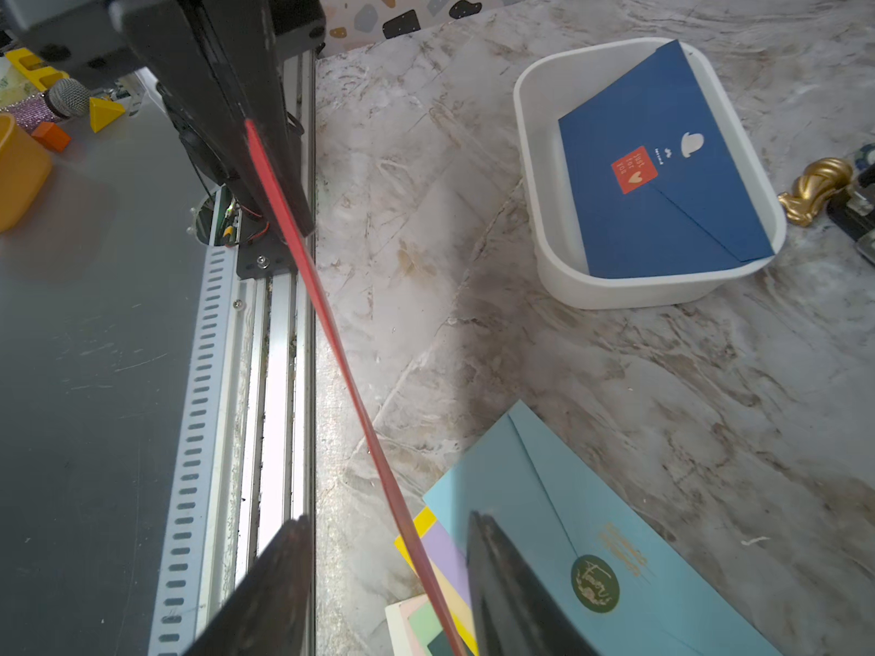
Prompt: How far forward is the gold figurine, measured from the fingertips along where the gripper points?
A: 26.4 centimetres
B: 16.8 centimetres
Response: A

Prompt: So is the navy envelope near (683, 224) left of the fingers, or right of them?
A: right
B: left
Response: A

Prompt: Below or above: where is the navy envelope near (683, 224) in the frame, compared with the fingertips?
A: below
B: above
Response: B

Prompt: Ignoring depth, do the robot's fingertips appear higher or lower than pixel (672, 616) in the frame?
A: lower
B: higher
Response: B

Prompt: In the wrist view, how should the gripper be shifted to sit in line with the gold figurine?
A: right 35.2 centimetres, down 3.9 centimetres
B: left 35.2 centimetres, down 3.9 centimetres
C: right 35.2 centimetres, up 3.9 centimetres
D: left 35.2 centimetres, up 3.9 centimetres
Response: C

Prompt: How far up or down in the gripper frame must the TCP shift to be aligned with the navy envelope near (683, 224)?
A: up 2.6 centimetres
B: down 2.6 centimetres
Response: A

